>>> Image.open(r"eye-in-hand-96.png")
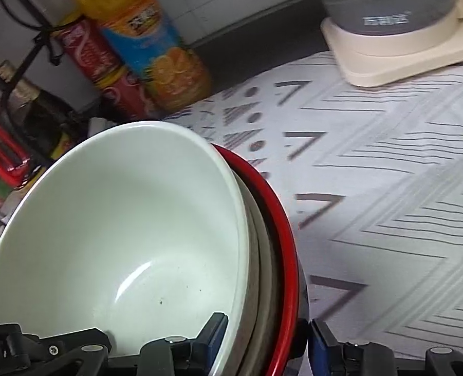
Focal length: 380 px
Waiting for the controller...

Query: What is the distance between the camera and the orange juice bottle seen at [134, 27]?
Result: 0.408 m
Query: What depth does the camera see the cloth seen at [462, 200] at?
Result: 0.251 m
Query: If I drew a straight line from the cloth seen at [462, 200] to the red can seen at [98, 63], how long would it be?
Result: 0.447 m
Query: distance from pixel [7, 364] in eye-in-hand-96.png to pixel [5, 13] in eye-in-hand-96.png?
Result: 0.506 m
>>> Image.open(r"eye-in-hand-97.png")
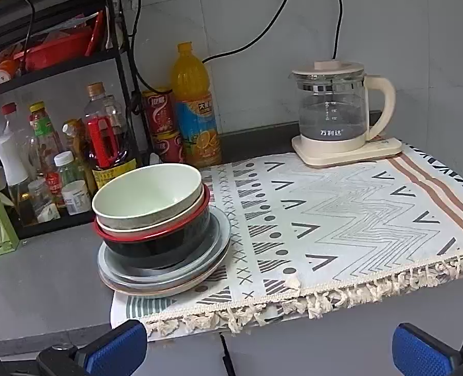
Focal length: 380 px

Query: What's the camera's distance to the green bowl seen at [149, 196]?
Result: 0.561 m
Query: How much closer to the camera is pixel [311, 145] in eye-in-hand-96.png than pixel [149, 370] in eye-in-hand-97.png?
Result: 0.172 m
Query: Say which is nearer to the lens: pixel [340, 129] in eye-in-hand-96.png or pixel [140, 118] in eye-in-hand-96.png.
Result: pixel [340, 129] in eye-in-hand-96.png
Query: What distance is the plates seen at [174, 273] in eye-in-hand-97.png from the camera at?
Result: 0.464 m
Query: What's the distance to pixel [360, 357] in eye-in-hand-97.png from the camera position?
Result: 0.591 m
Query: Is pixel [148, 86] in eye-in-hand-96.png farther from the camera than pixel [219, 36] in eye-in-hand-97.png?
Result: no
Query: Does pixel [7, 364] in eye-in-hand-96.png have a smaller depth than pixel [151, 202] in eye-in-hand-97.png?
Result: yes
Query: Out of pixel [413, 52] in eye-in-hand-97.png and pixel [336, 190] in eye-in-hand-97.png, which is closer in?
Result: pixel [336, 190] in eye-in-hand-97.png
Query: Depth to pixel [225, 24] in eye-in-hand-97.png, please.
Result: 0.803 m
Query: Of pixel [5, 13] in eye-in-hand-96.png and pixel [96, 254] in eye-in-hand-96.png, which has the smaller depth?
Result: pixel [96, 254] in eye-in-hand-96.png
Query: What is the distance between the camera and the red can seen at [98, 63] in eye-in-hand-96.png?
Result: 0.468 m
